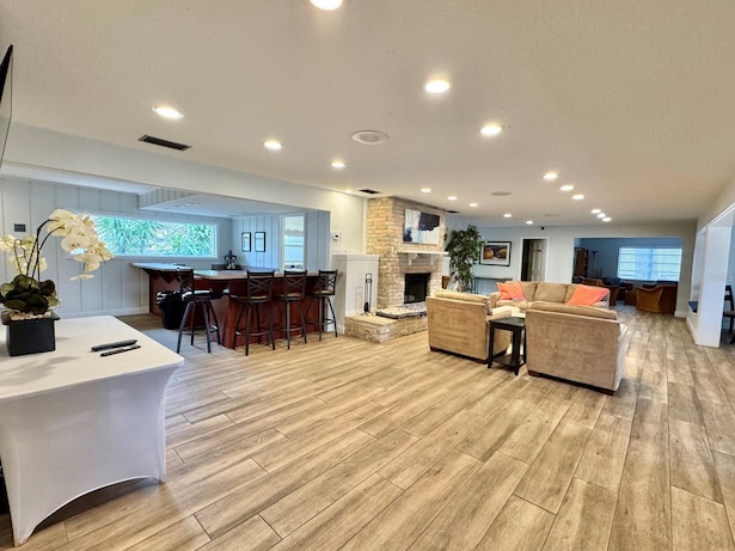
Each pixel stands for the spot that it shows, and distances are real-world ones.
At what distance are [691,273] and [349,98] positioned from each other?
9872 mm

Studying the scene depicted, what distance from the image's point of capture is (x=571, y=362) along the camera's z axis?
351 centimetres

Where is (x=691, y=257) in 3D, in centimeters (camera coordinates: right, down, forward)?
(798, -45, 822)

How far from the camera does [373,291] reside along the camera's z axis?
5998 millimetres

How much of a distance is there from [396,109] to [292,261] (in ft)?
17.2

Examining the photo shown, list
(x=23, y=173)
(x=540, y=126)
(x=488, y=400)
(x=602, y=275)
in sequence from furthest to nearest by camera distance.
(x=602, y=275) > (x=23, y=173) > (x=488, y=400) > (x=540, y=126)

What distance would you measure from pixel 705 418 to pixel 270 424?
370cm

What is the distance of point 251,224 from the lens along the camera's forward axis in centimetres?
793

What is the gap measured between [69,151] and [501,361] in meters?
4.97

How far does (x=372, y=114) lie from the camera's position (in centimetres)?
238

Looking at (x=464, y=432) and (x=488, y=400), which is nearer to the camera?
(x=464, y=432)

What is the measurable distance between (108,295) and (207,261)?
208 centimetres

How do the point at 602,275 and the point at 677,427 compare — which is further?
the point at 602,275

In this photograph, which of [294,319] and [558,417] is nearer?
[558,417]

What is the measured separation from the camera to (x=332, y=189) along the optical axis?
17.6 feet

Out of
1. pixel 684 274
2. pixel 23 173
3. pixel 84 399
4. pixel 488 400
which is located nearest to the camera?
pixel 84 399

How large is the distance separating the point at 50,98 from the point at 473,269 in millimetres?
11104

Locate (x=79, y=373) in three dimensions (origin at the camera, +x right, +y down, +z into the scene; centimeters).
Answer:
(-127, 43, 151)

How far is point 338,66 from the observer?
5.89 ft

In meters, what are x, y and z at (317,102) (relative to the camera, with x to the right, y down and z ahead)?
(-0.33, -1.14, 2.23)

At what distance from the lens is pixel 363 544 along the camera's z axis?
1.58 meters

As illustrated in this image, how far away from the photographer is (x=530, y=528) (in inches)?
66.3

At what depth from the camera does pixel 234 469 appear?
82.9 inches
